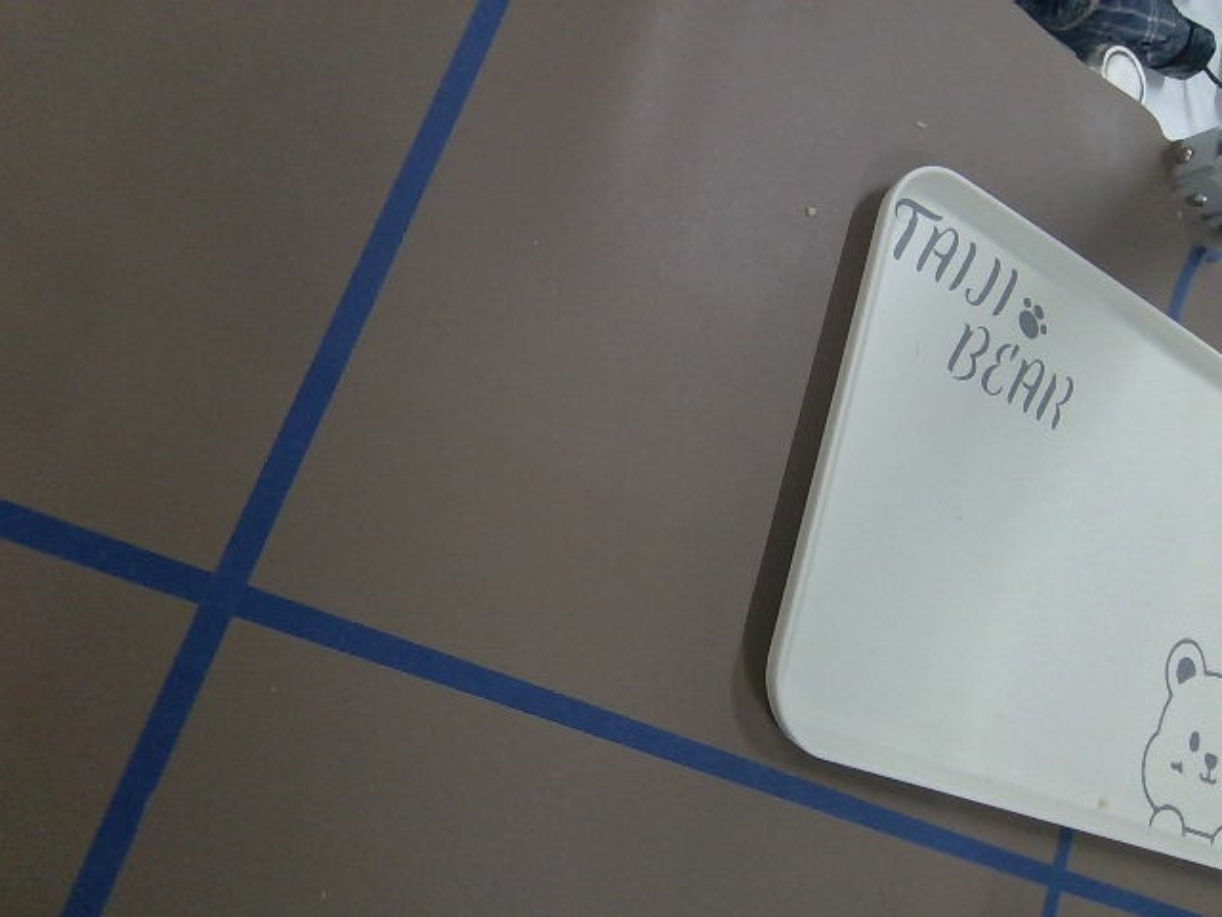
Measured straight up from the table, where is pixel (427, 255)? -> Its height is 0.0 centimeters.
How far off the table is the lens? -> It's 30.0 centimeters up.
